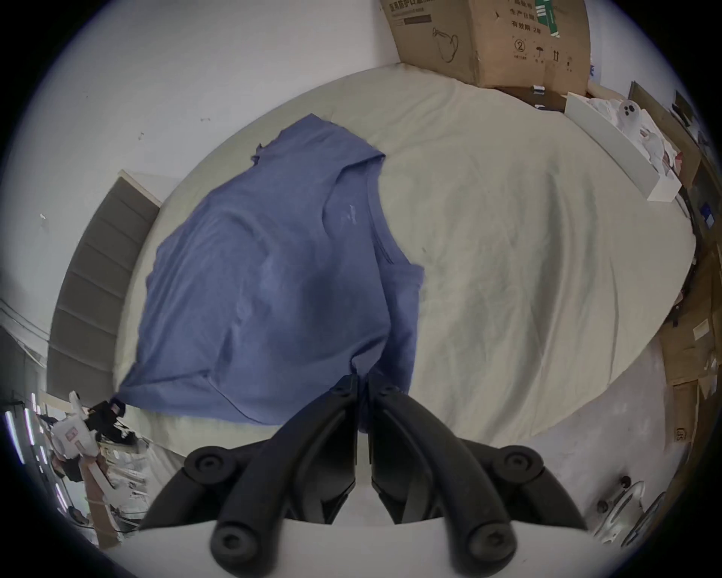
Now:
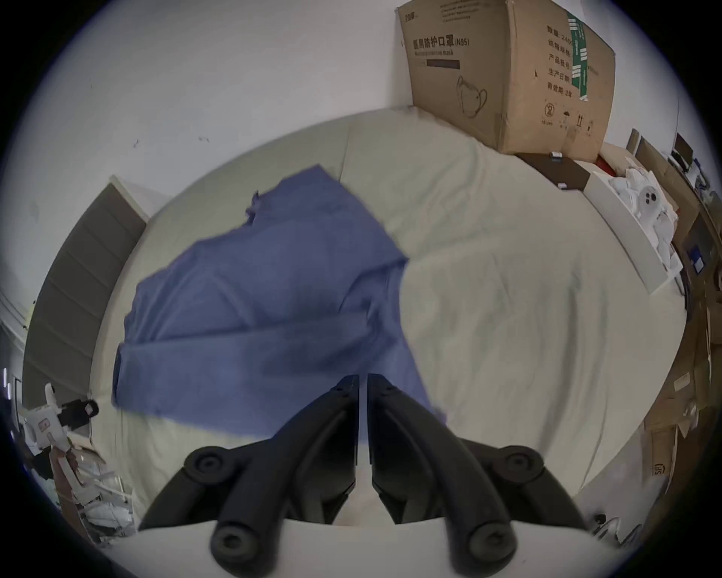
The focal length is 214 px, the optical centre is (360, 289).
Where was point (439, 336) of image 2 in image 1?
[412, 200]
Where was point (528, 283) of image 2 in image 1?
[499, 163]
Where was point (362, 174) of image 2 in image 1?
[349, 113]
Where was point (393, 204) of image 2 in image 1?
[374, 127]
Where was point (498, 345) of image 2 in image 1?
[471, 204]
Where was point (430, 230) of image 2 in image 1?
[405, 137]
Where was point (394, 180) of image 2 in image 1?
[376, 112]
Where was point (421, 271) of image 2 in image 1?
[395, 162]
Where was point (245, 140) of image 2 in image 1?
[245, 113]
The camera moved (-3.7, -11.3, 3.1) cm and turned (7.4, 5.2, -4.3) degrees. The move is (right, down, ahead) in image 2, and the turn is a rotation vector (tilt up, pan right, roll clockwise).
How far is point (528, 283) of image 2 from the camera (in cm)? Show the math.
In image 1: (499, 163)
Lens distortion: too large to triangulate
Depth by eye ≈ 21.1 cm
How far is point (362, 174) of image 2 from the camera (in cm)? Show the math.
In image 1: (349, 113)
Lens distortion: too large to triangulate
Depth by eye ≈ 38.3 cm
